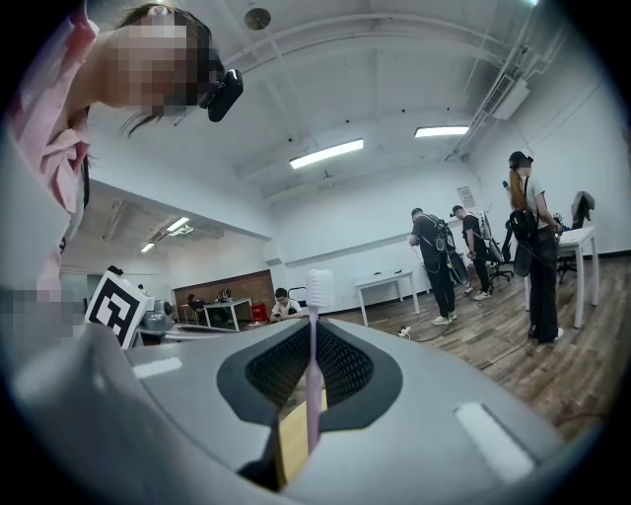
(1) Find the distance between the surface at (267,132) and the camera. Use cm. Just the number.
Solution: 197
(2) How far apart are the surface at (396,183) and the surface at (289,203) in real space, point to point in cm? Just the number.
Solution: 267
(3) Say the depth of the surface at (352,168). Use cm. Just the number.
Solution: 306
(4) Not the pixel distance, the real one: how far is the surface at (341,201) from the surface at (352,168) in cm? Just the number.
Solution: 80
(5) how far away is the surface at (341,201) from the camera in this shot
Use cm. Just the number.
Solution: 339
